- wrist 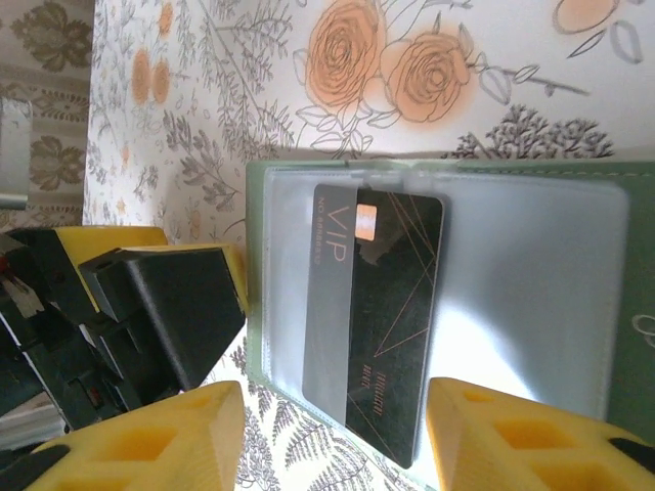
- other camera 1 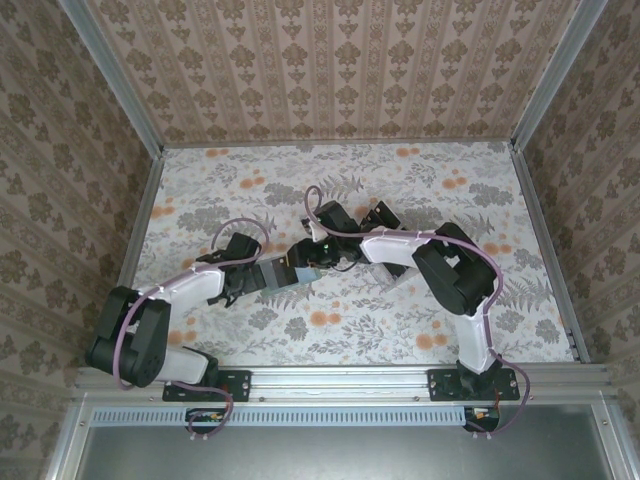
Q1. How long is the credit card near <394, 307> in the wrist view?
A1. approximately 3.5 in

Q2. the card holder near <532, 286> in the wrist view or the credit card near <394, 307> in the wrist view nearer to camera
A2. the card holder

